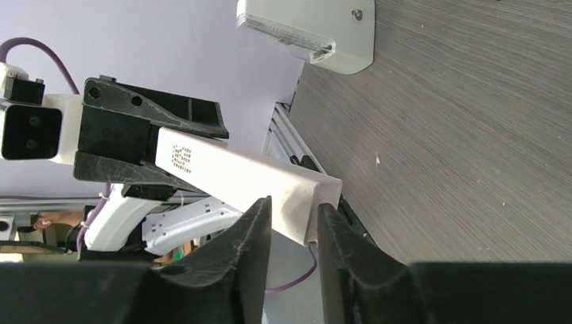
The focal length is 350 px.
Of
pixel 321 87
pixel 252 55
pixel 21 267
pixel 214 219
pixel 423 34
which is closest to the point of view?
pixel 21 267

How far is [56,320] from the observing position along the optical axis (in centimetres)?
3.2

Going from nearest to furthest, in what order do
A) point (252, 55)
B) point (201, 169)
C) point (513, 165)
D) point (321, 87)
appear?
1. point (201, 169)
2. point (513, 165)
3. point (321, 87)
4. point (252, 55)

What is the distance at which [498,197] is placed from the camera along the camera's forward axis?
0.331 m

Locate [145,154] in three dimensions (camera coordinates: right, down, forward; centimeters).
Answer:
(-11.6, -0.6, 28.9)

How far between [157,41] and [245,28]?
0.928 ft

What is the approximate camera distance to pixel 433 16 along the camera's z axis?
41.3 cm

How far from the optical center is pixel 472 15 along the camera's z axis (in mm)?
365

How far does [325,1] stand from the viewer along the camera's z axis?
0.492 m

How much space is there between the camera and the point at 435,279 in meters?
0.033

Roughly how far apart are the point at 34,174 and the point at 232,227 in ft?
2.751

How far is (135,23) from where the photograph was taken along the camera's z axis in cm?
65.7

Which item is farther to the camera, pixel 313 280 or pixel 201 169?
pixel 313 280

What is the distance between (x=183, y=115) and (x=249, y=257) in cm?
21.1

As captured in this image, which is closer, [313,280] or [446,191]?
[446,191]

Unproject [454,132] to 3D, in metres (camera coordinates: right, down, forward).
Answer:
(0.192, -0.033, 0.382)

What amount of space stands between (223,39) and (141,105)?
20.23 inches

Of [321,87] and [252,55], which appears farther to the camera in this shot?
[252,55]

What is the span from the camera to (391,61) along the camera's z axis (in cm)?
48.3

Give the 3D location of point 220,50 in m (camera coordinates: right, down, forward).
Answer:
(-0.137, -0.235, 0.736)

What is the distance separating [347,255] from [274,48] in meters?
0.742

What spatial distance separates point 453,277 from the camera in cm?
3.3

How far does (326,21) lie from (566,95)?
0.312 meters
